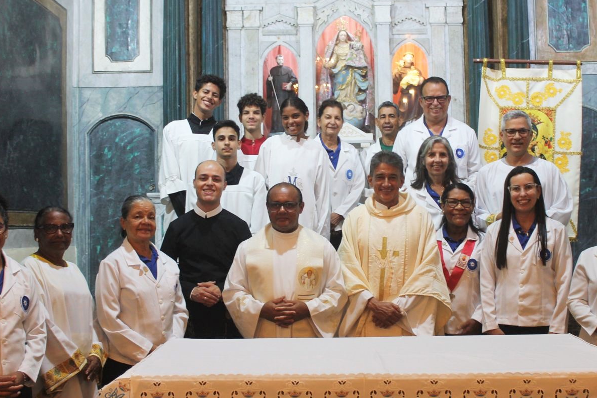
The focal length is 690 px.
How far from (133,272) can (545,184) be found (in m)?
3.06

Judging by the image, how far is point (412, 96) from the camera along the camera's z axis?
361 inches

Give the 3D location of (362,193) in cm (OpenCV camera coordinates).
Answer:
(54, -4, 590)

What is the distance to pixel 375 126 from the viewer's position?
9.12 m

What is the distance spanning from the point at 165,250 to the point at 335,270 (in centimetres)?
118

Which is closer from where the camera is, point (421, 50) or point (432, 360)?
point (432, 360)

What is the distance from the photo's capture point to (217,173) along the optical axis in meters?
4.54

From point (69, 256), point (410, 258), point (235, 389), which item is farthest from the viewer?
point (69, 256)

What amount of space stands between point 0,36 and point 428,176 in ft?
16.0

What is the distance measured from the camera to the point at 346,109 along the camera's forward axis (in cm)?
902

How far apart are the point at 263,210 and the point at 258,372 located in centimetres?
249

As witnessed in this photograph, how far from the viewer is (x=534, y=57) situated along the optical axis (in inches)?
343

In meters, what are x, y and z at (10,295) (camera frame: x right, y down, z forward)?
(-1.43, 0.48, 3.47)

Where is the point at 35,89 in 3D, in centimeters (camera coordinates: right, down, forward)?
(-302, -126, 802)

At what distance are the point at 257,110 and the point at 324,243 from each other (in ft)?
6.05

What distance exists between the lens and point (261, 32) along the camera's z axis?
9296 mm

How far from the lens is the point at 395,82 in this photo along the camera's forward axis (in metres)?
9.19

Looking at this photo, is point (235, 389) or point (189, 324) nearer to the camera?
point (235, 389)

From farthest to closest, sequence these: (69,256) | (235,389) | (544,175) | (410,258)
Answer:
(69,256)
(544,175)
(410,258)
(235,389)

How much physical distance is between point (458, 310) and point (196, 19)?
607 centimetres

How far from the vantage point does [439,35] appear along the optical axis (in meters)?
9.16

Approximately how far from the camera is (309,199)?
17.6ft

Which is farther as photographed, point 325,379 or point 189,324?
point 189,324
